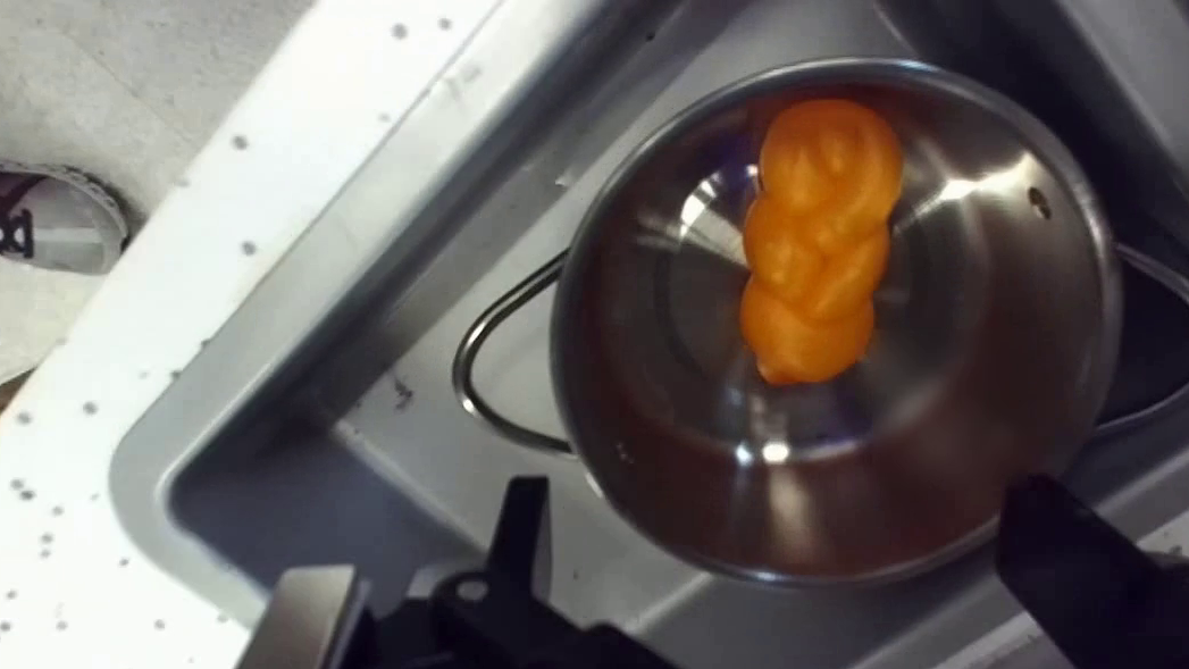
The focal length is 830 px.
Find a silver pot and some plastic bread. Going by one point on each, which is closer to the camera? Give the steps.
Silver pot: pixel (966, 375), depth ≈ 20.2 cm
Plastic bread: pixel (819, 244), depth ≈ 18.2 cm
Depths: 18.2 < 20.2
Closer: plastic bread
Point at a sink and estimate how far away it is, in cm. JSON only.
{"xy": [284, 487], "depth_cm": 25.0}
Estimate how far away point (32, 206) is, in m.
0.713
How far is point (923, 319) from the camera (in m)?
0.206
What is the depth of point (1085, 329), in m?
0.171
